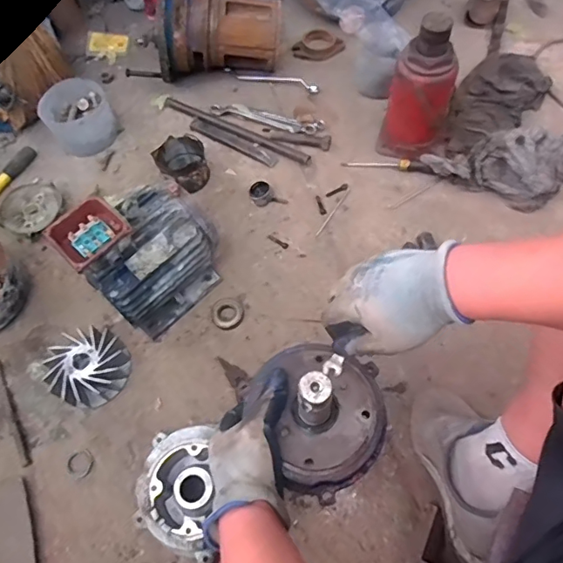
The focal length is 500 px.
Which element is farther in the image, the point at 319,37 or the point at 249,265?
the point at 319,37

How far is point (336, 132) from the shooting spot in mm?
1124

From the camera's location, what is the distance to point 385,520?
0.771 meters

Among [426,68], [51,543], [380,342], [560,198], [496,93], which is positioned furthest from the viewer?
[496,93]

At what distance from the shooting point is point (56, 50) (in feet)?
3.940

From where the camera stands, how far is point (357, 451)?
51.7 centimetres

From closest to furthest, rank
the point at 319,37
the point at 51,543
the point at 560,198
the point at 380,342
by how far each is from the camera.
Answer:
the point at 380,342 < the point at 51,543 < the point at 560,198 < the point at 319,37

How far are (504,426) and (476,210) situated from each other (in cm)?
52.2

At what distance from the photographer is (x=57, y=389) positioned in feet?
2.788

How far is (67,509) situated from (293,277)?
21.47 inches

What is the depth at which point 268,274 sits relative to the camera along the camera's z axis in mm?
973

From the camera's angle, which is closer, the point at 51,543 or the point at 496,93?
the point at 51,543

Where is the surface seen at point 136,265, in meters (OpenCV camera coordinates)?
(-0.236, -0.026, 0.817)

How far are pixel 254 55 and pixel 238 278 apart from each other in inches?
21.55

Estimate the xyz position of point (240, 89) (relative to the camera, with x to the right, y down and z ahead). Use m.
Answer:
(-0.100, -0.465, 1.213)

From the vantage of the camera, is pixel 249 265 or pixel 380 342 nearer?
pixel 380 342

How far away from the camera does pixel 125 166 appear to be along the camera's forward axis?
3.738ft

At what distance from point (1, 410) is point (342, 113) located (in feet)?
3.031

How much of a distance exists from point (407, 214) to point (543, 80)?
0.460 m

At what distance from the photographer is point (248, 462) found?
1.581 feet

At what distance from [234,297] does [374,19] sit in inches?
26.71

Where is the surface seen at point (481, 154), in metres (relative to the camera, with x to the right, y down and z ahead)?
(0.413, -0.262, 1.035)

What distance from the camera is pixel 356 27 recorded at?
3.625 ft
